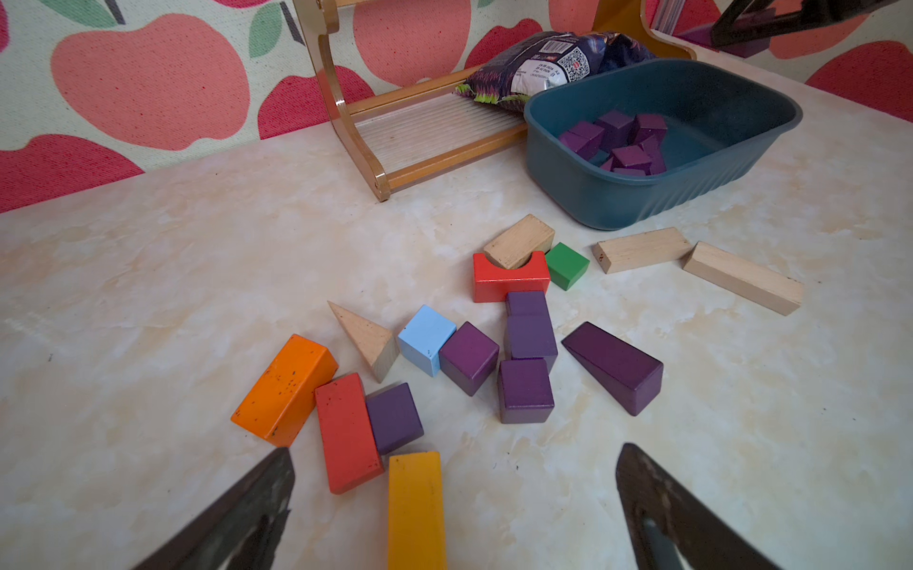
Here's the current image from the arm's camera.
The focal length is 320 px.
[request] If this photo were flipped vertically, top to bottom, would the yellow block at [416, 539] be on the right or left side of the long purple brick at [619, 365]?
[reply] Left.
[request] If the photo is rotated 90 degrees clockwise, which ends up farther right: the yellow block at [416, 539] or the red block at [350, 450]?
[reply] The red block.
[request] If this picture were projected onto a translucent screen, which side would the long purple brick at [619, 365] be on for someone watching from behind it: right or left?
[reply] Left.
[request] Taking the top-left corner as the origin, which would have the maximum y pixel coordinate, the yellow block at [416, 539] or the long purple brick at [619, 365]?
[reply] The yellow block.
